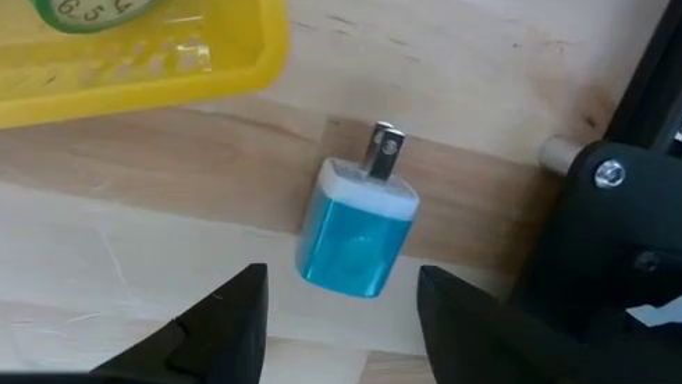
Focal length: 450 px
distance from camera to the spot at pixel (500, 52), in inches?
5.9 inches
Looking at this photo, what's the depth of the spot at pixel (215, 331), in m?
0.070 metres
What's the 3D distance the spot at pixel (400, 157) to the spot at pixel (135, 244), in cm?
9.4 centimetres
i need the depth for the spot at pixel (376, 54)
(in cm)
14.3 centimetres
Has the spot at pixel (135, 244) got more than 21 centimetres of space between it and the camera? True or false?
false
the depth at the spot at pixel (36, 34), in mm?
120 millimetres
